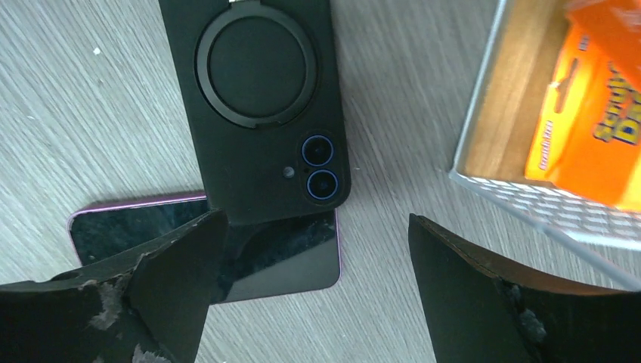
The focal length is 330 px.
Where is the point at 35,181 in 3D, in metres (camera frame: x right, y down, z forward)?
(-0.156, -0.001, 0.176)

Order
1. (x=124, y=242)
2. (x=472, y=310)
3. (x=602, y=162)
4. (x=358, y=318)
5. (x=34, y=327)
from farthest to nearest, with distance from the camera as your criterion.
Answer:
(x=358, y=318), (x=124, y=242), (x=602, y=162), (x=472, y=310), (x=34, y=327)

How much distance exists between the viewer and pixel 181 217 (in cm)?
18.1

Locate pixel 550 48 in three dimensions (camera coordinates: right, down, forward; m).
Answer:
(0.115, -0.068, 0.162)

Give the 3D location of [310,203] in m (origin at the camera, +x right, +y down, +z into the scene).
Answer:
(-0.006, 0.011, 0.174)

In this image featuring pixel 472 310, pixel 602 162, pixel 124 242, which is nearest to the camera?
pixel 472 310

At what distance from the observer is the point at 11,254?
18.8cm

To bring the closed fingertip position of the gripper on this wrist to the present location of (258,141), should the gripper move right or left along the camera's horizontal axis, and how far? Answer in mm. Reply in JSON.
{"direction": "left", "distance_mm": 29}

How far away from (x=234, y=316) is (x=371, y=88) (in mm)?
166

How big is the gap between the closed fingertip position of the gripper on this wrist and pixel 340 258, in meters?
0.06

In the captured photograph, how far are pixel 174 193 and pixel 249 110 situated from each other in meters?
0.07

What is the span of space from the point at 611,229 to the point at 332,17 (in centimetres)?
15.4

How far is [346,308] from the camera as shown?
0.22 meters

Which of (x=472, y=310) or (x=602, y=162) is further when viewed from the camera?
(x=602, y=162)

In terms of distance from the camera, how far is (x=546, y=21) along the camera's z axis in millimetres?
159

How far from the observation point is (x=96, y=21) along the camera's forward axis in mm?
154

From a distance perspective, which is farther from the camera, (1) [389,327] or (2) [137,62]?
(1) [389,327]

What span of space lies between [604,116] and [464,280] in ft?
0.43

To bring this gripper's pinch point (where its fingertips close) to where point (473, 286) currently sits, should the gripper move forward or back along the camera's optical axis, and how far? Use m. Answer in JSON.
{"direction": "back", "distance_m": 0.063}

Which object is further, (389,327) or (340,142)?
(389,327)

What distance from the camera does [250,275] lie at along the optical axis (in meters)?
0.20

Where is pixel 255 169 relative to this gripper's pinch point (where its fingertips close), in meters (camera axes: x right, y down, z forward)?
(-0.031, -0.023, 0.017)

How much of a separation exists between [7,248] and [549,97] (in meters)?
0.31

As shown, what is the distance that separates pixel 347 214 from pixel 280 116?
0.07 metres

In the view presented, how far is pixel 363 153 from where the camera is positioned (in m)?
0.19

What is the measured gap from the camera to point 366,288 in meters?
0.21

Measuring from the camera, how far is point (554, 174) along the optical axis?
17.8cm
